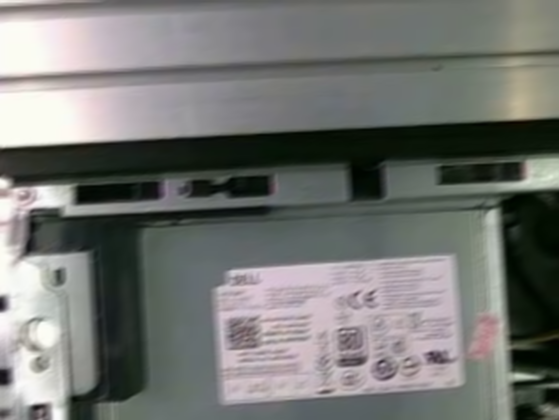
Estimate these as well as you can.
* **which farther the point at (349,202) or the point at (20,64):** the point at (20,64)
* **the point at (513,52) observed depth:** 39.2 centimetres
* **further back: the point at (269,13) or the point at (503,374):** the point at (269,13)
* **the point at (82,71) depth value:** 38.7 centimetres
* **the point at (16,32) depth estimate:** 38.9 centimetres
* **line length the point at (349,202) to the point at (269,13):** 20.4 centimetres
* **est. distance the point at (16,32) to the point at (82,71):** 4.2 centimetres
